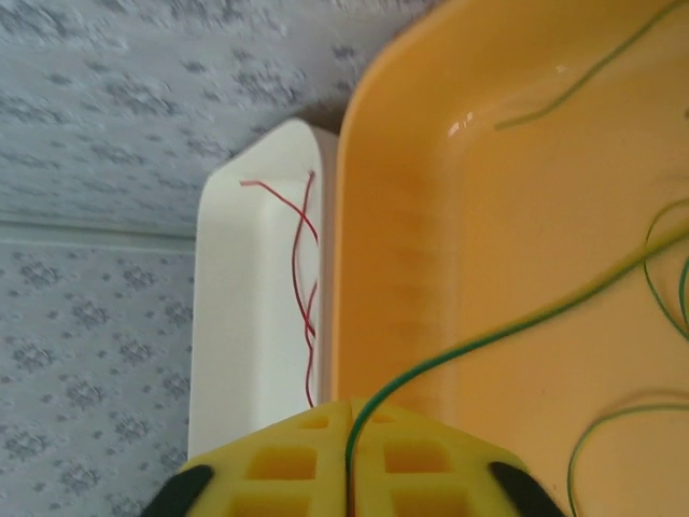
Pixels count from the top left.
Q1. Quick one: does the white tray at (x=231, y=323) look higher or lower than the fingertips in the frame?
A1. Higher

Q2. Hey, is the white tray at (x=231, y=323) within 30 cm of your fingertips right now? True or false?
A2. False

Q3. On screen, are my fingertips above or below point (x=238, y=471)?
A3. Above

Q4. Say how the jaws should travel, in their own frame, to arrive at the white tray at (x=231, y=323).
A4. Left: 12.4 cm, down: 18.7 cm, forward: 31.5 cm

